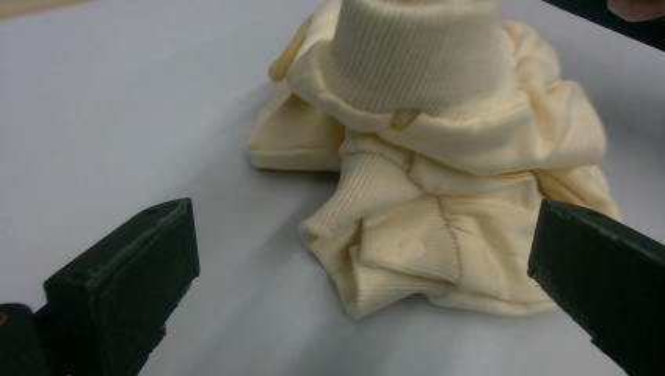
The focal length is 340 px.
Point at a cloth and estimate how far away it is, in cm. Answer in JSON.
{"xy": [455, 137], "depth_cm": 9.7}
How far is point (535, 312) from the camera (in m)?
0.15
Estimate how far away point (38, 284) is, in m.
0.12
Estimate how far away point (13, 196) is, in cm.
13.5
